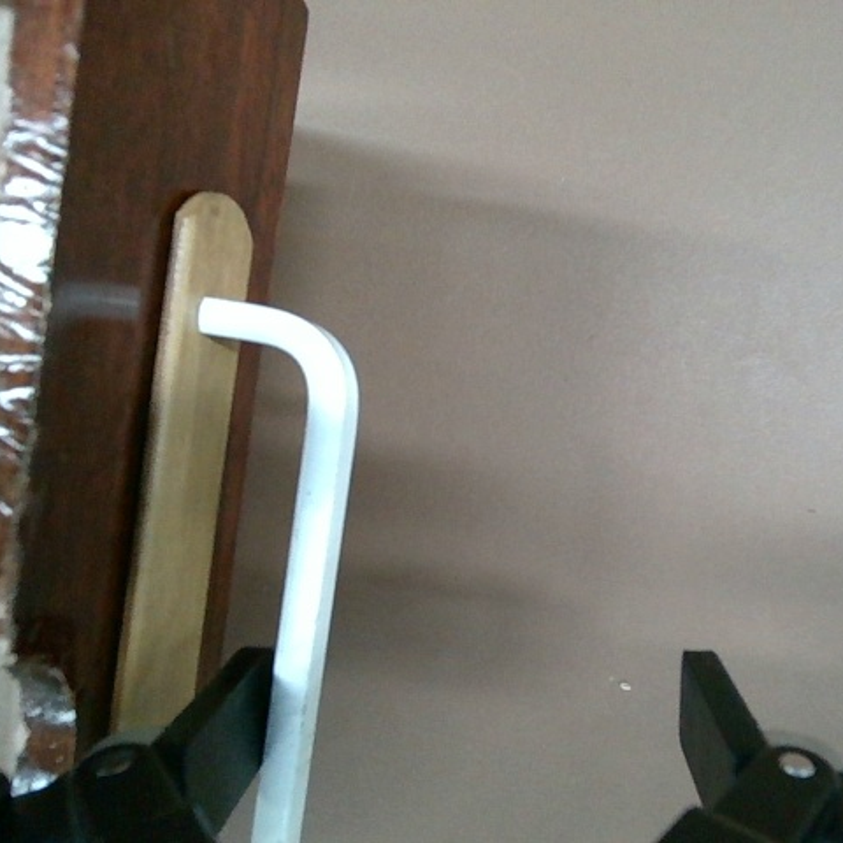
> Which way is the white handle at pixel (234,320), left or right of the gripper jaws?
Easy: left.
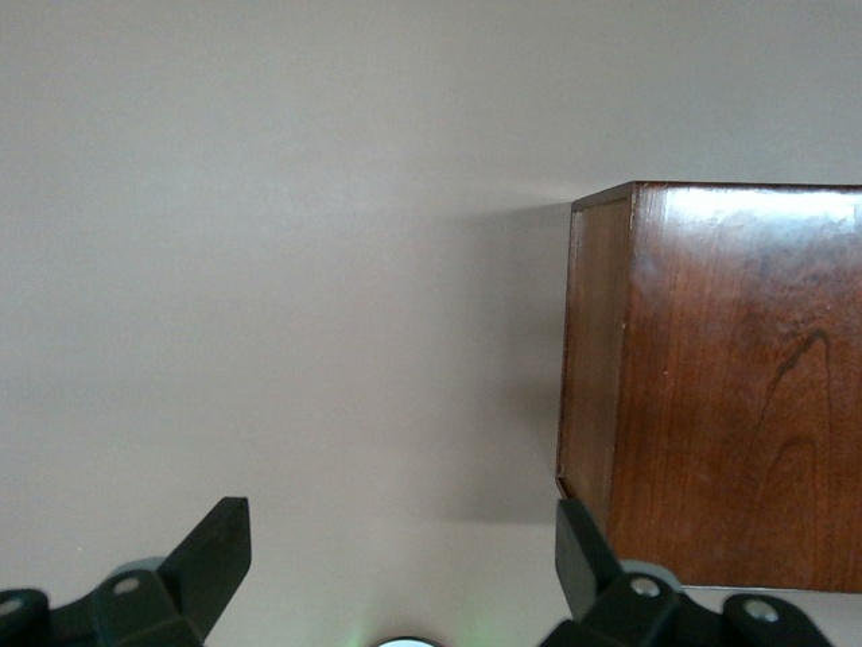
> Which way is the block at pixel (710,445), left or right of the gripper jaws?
Easy: right.
